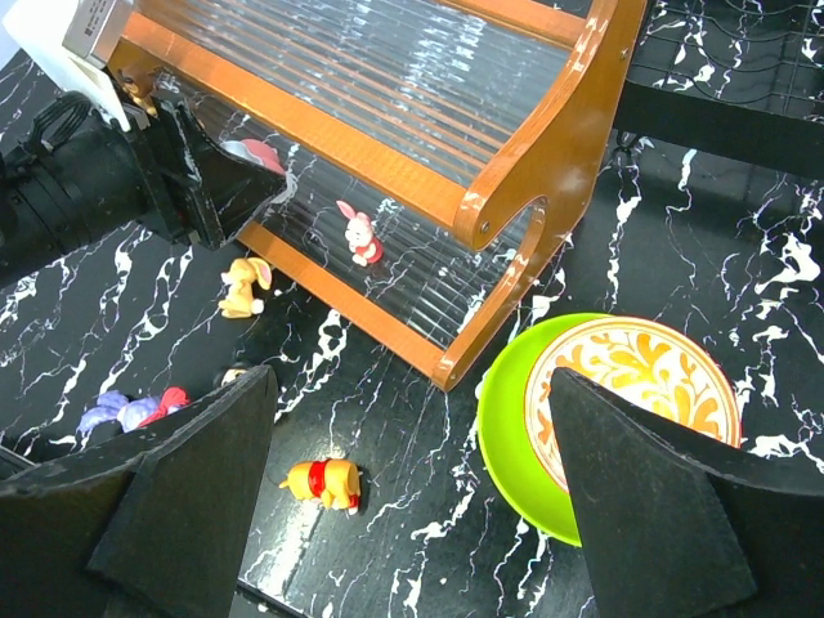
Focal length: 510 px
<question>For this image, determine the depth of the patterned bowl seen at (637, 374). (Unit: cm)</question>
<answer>32 centimeters</answer>
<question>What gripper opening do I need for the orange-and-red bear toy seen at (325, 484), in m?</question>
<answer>0.03 meters</answer>
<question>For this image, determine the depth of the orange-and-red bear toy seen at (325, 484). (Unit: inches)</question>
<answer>13 inches</answer>
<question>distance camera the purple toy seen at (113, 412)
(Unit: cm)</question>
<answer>37 centimeters</answer>
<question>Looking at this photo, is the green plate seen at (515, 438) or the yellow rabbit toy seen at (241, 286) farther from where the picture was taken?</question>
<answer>the yellow rabbit toy</answer>
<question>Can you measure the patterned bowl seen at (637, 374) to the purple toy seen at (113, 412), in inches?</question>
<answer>15 inches</answer>
